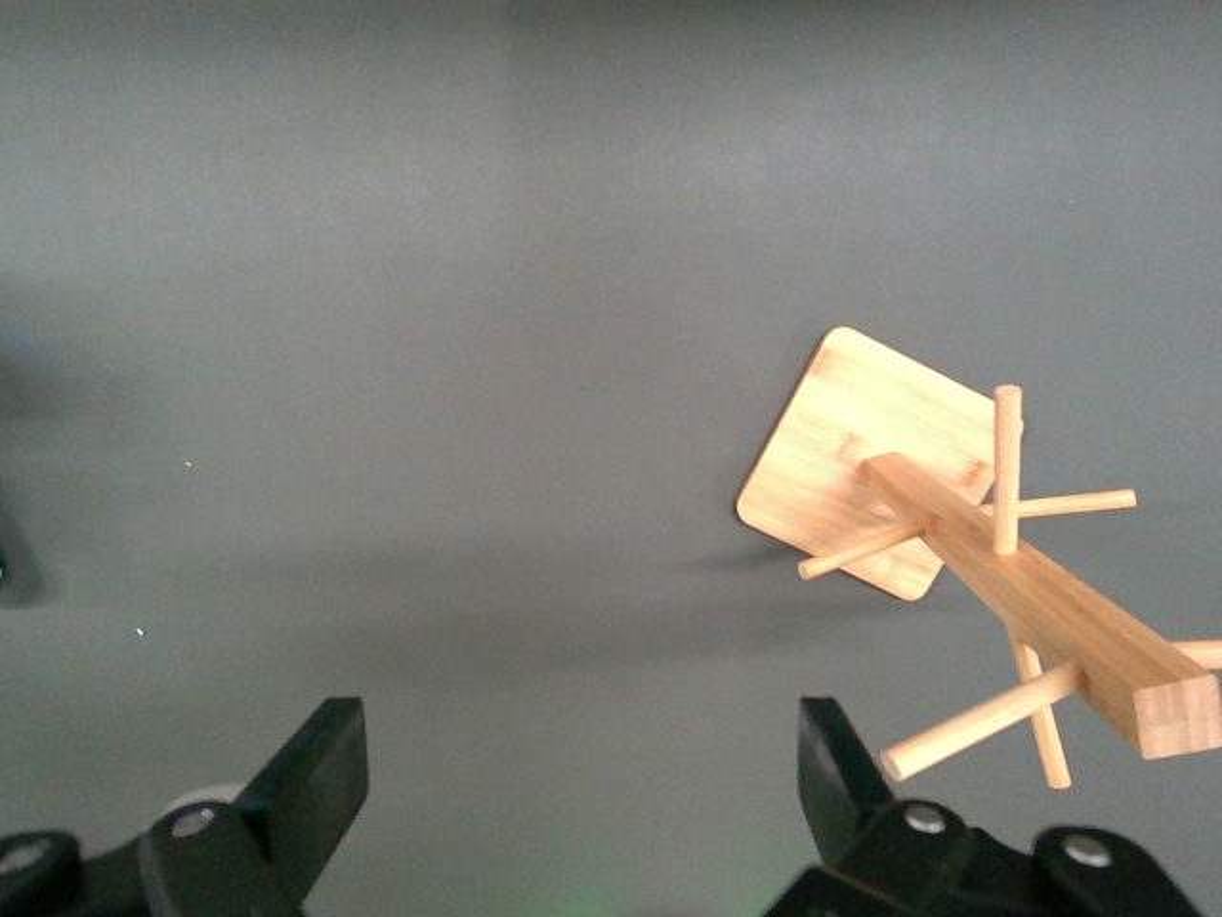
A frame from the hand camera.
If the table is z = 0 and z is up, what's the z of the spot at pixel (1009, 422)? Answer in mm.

roughly 241 millimeters

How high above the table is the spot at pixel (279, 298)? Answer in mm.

roughly 0 millimeters

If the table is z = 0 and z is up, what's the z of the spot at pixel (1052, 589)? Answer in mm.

roughly 262 millimeters

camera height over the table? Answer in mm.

roughly 551 millimeters

